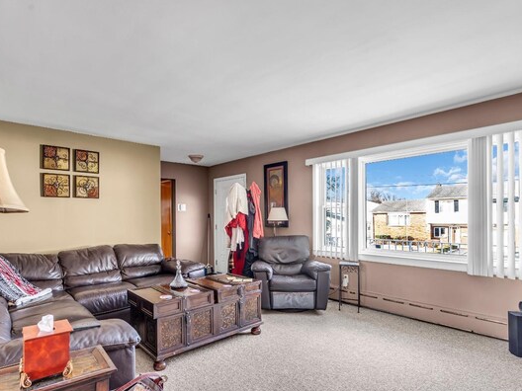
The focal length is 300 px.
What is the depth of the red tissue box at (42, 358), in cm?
113.4
